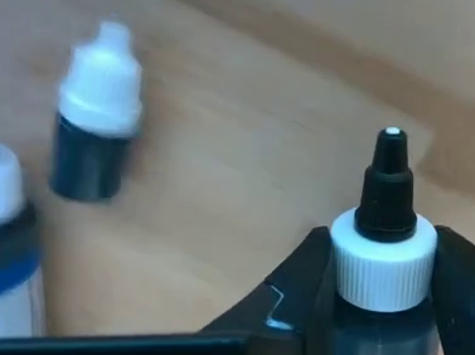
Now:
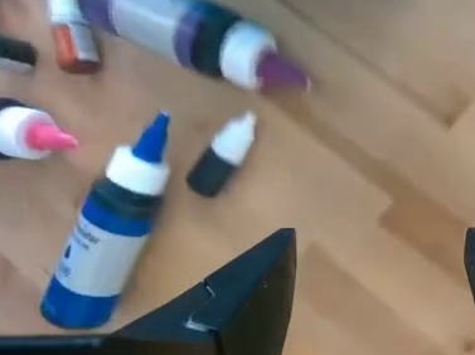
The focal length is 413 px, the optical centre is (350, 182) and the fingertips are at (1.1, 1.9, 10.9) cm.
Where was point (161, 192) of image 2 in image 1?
[22, 204]
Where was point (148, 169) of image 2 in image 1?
out of view
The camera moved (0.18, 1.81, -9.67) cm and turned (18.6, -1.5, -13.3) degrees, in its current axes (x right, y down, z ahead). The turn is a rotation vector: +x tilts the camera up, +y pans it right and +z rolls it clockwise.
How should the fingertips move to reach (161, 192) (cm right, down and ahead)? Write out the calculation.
Same point in image 1: (22, 204)
Lens distortion: small
With the camera's turn undone = (22, 204) rotated by (-18.6, 1.5, 13.3) degrees = (14, 263)
Shift in x = 14 − 161 = -147 px
Pixels from centre = 14 − 350 = -336 px
Depth = (focal length × move right − pixels from centre × move ahead) ÷ shift = (413 × 0.18 − (-336) × (-9.67)) ÷ (-147) = (74.34 − 3249.12) ÷ (-147) = -3174.78 ÷ (-147) = 21.6 cm
Right of the camera = (x − centre x) × depth ÷ focal length = (161 − 350) × 21.6 ÷ 413 = -9.9 cm
Down from the camera = (y − centre y) × depth ÷ focal length = (192 − 182) × 21.6 ÷ 413 = 0.5 cm
Offset = (right, down, depth) − fingertips = (-9.9, 0.5, 21.6) − (1.1, 1.9, 10.9) = (-11.0, -1.4, 10.7) cm
Would closing now pinch that exact spot? no
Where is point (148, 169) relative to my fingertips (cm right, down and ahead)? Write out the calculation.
Same point in image 1: out of view, so can't triangulate
Estimated depth ≈ 20.7 cm
Right of the camera = (x − centre x) × depth ÷ focal length = (148 − 350) × 20.7 ÷ 413 = -10.1 cm
Down from the camera = (y − centre y) × depth ÷ focal length = (169 − 182) × 20.7 ÷ 413 = -0.7 cm
Offset = (right, down, depth) − fingertips = (-10.1, -0.7, 20.7) − (1.1, 1.9, 10.9) = (-11.2, -2.6, 9.8) cm
Would closing now pinch that exact spot? no
